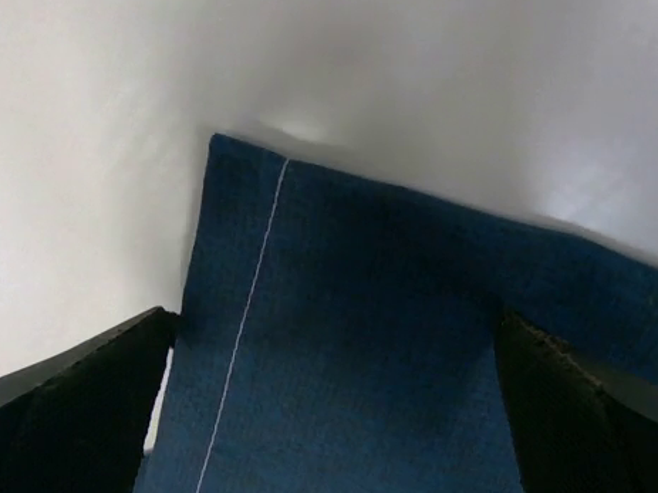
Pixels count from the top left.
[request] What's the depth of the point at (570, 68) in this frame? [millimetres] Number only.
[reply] 115
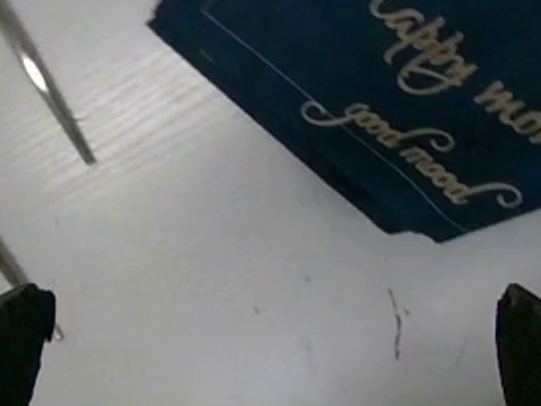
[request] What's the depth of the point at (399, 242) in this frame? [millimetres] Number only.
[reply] 406
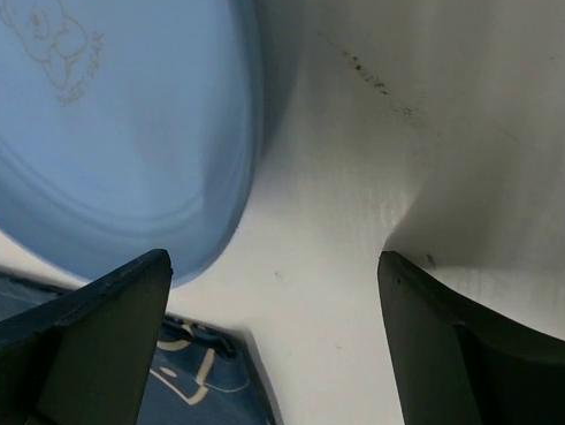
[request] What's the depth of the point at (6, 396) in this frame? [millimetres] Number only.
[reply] 68
